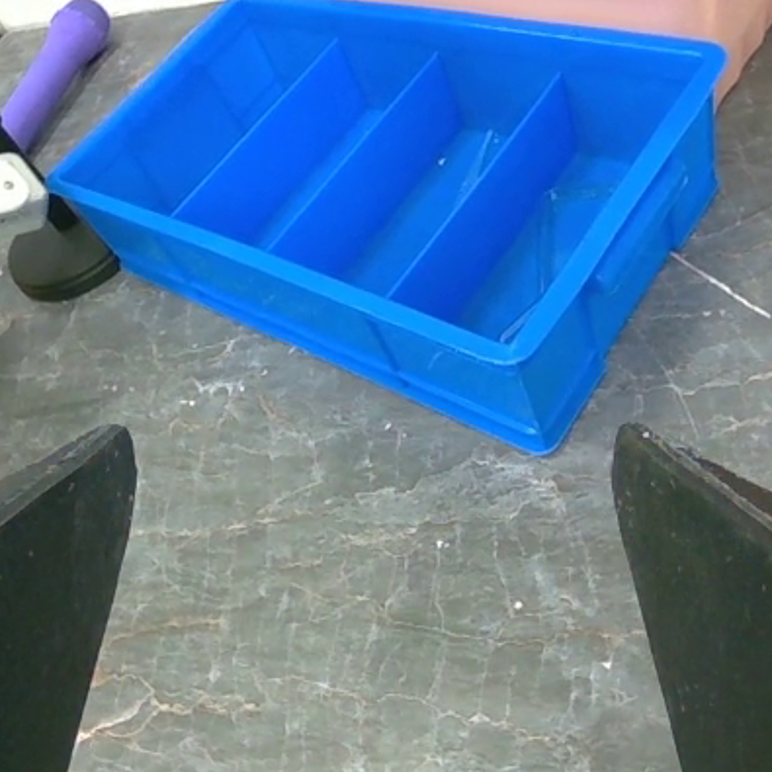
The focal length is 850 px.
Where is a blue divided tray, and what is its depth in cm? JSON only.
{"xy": [411, 180], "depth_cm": 51.8}
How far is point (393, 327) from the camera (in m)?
0.357
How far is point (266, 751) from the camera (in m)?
0.352
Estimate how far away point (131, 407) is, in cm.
49.8
